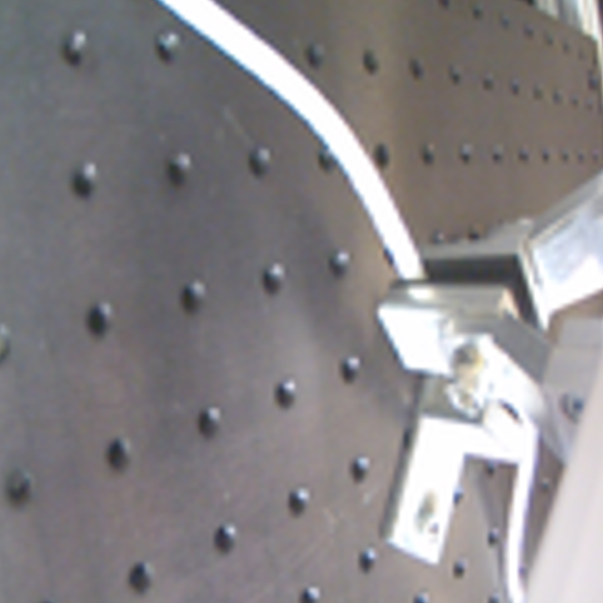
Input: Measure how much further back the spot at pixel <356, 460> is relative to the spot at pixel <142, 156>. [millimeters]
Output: 42
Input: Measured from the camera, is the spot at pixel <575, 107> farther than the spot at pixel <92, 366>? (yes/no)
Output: yes
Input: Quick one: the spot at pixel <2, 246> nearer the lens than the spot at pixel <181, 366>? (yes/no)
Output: yes
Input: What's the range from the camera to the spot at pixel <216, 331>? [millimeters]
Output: 136
